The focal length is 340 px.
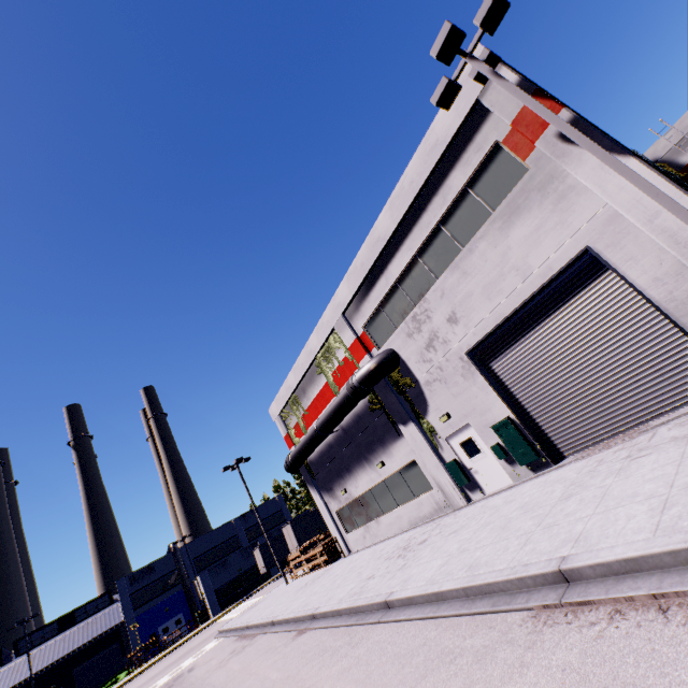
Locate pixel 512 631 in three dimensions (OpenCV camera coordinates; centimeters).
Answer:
(234, 400, 479)

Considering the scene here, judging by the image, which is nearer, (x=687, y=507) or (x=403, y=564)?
(x=687, y=507)

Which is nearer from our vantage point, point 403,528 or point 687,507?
point 687,507

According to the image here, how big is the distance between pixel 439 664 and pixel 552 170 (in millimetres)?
11423

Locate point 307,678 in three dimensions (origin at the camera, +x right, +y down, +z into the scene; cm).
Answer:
(-79, 737, 757)

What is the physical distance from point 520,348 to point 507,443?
330 centimetres

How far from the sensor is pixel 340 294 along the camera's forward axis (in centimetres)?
1702

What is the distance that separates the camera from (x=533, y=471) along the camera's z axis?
11.6 m

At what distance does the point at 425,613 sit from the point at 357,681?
1687 mm

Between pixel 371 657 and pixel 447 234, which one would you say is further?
pixel 447 234

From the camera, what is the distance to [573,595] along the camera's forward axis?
4.59 meters

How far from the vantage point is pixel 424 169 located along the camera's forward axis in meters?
12.2

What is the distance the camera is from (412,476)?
637 inches

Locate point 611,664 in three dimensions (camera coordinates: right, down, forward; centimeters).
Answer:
(262, 314, 337)

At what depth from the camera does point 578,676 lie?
3.46 m

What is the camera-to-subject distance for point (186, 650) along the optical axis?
91.6 feet

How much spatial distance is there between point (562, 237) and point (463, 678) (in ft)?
33.1

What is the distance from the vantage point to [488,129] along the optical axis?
10594 mm

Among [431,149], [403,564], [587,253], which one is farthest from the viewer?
[431,149]

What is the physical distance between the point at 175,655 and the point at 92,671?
28.2m

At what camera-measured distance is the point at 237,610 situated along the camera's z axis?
35.1 meters

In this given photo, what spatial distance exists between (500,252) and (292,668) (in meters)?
13.1

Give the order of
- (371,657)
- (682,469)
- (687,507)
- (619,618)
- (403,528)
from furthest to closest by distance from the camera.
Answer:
(403,528) → (371,657) → (682,469) → (687,507) → (619,618)
